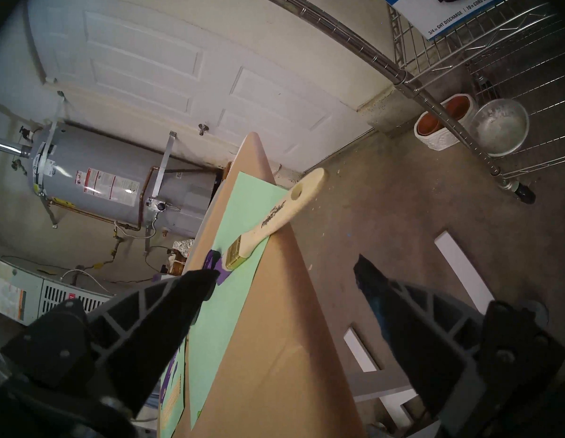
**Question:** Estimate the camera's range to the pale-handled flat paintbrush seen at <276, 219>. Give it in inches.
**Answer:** 6.2 inches, roughly.

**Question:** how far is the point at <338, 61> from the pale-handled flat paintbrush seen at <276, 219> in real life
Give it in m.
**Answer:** It comes to 0.954 metres.

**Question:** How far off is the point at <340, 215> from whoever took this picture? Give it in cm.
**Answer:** 131.7 centimetres from the camera.

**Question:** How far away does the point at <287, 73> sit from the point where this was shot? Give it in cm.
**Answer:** The point at <287, 73> sits about 96.7 centimetres away.

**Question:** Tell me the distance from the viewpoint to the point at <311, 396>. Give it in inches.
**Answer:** 3.6 inches, roughly.

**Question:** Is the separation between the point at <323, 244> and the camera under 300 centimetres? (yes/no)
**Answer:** yes

